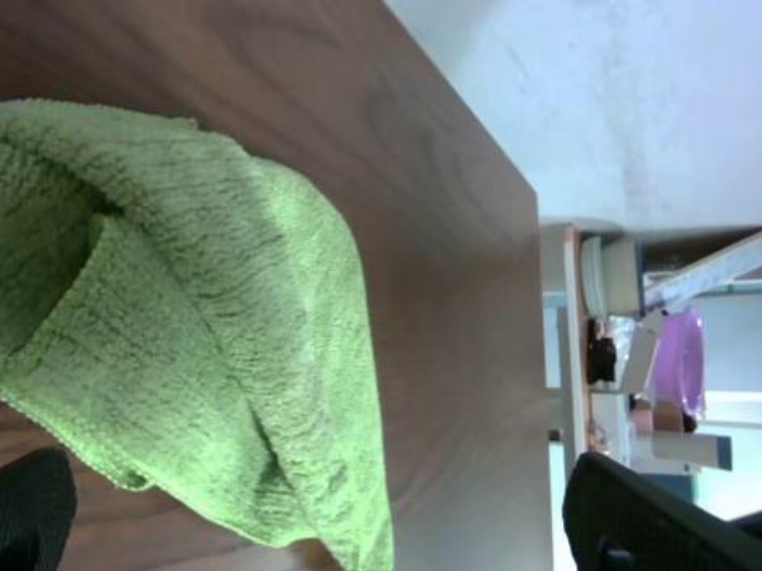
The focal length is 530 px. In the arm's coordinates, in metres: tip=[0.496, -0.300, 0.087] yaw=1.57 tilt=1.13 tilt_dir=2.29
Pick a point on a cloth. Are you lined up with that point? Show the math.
Cloth: at (107, 260)
Where the gripper would land, going straight down: (21, 442)
Offset right in the image ≈ -0.007 m (measured parallel to the ground, though from here the point appears right of the landing spot)
Offset up in the image ≈ 0.046 m
Image right, in the arm's axes = (cos(yaw), sin(yaw)) = (cos(1.57), sin(1.57)) = (0.001, 1.000)
Image up, in the arm's axes = (-sin(yaw), cos(yaw)) = (-1.000, 0.001)
Move = offset right × image right + offset up × image up = -0.007 × (0.001, 1.000) + 0.046 × (-1.000, 0.001) = (-0.046, -0.007) m
Target = tip + move = (0.496, -0.300) + (-0.046, -0.007) = (0.450, -0.307) m
Length of the move = √((-0.046)² + (-0.007)²) = 0.047 m
Lined up (within 0.02 m)? 0.047 ≥ 0.02, so no
